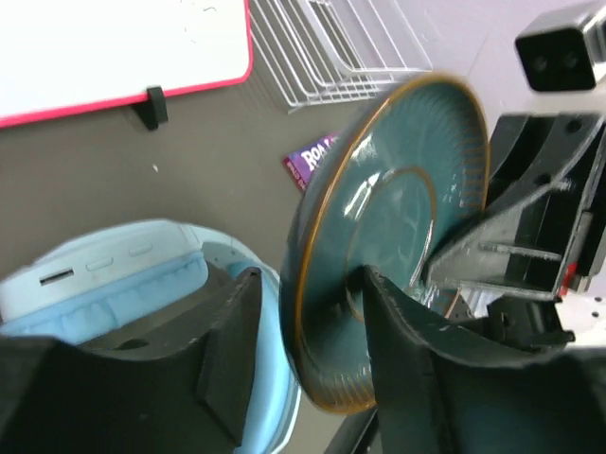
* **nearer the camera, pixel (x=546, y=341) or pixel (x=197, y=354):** Pixel (x=197, y=354).
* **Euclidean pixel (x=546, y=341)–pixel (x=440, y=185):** 35.5 centimeters.
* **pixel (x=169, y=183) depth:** 33.4 centimeters.
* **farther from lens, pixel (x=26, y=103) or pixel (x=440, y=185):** Pixel (x=26, y=103).
